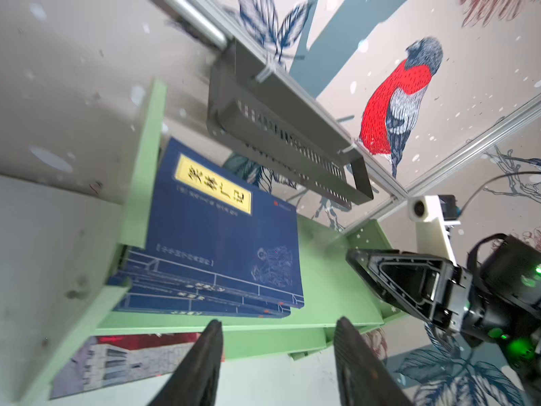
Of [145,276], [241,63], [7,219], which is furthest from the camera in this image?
[7,219]

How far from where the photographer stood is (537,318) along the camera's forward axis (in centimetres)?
24.5

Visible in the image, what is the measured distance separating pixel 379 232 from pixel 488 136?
0.550 metres

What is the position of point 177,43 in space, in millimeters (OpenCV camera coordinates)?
(-141, -226, 345)

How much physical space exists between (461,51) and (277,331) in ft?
2.243

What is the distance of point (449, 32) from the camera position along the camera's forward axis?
0.445 meters

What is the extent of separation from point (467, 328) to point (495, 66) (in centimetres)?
61.3

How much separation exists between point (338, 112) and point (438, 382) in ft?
2.571

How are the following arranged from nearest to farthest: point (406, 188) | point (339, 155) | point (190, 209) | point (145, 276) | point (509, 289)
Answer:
point (145, 276), point (190, 209), point (509, 289), point (339, 155), point (406, 188)

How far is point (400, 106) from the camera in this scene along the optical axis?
1.827ft

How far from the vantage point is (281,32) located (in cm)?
37.4

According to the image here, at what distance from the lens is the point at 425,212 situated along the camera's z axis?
0.277m

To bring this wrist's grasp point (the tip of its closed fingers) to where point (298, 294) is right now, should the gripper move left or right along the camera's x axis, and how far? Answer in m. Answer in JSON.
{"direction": "right", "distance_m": 0.028}

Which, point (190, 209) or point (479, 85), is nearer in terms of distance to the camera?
point (190, 209)

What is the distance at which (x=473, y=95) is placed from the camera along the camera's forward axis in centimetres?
58.4

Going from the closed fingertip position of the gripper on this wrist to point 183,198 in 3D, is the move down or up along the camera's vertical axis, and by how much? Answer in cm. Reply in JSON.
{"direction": "up", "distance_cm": 5.3}

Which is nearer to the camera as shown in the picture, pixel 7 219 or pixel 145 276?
pixel 145 276

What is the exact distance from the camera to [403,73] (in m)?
0.490

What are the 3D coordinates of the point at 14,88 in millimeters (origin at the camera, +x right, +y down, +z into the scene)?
(-366, -154, 334)

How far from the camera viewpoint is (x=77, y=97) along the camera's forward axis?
14.33 inches

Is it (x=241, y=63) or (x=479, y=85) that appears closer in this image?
(x=241, y=63)

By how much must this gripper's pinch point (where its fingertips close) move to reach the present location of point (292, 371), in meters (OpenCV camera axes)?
(0.054, 0.349, 0.486)

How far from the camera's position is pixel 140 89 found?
378mm

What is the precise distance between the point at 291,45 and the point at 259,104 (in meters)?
0.111

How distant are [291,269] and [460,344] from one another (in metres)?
0.711

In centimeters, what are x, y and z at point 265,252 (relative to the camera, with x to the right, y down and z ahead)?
(-0.5, 5.2, 25.8)

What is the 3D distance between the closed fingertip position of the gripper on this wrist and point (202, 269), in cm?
11.6
